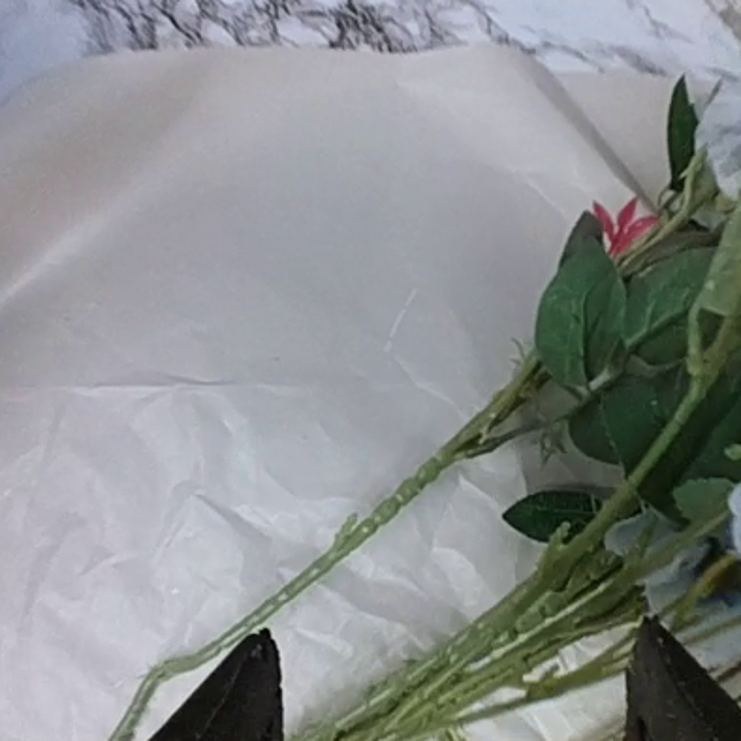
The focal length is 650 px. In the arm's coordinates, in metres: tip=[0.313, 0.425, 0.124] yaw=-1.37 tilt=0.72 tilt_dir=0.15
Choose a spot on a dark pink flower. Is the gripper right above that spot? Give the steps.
Dark pink flower: pixel (632, 226)
Spot straight below the gripper: (438, 589)
Offset right in the image ~ 0.071 m
Offset up in the image ~ 0.123 m
Image right, in the arm's axes = (cos(yaw), sin(yaw)) = (cos(-1.37), sin(-1.37)) = (0.199, -0.980)
Image up, in the arm's axes = (-sin(yaw), cos(yaw)) = (0.980, 0.199)
Move = offset right * image right + offset up * image up = 0.071 * (0.199, -0.980) + 0.123 * (0.980, 0.199) = (0.135, -0.045) m
Target = tip + move = (0.313, 0.425) + (0.135, -0.045) = (0.448, 0.380) m
Length of the move = sqrt(0.135**2 + (-0.045)**2) = 0.142 m
Lined up (within 0.02 m)? 0.142 >= 0.02, so no
